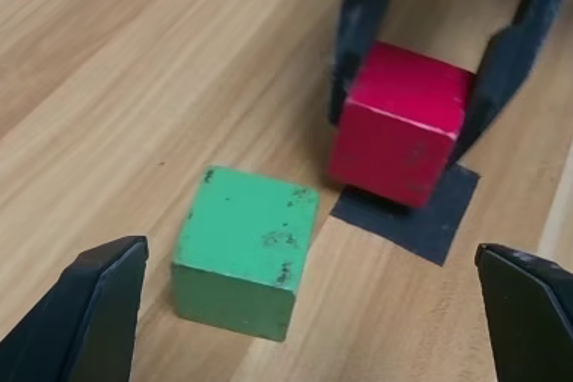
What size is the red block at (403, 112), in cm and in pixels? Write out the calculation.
Actual size ~ 5.3 cm
Opposite edges: (374, 193), (424, 57)
Size in pixels = sqrt((424 - 374)**2 + (193 - 57)**2) = 145 px
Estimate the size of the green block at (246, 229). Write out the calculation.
Actual size ~ 5.3 cm
Opposite edges: (222, 328), (260, 176)
Size in pixels = sqrt((260 - 222)**2 + (328 - 176)**2) = 157 px
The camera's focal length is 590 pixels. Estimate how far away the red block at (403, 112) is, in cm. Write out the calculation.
Distance = focal length * actual size / size in pixels = 590 * 5.3 / 145 = 21.6 cm
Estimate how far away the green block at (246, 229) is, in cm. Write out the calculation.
Distance = focal length * actual size / size in pixels = 590 * 5.3 / 157 = 19.9 cm
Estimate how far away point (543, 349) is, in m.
0.10
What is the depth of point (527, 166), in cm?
26.0
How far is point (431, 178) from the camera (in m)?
0.21
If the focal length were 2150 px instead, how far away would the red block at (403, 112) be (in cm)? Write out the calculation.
Distance = focal length * actual size / size in pixels = 2150 * 5.3 / 145 = 78.6 cm
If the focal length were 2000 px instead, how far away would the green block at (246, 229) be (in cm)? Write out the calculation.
Distance = focal length * actual size / size in pixels = 2000 * 5.3 / 157 = 67.5 cm
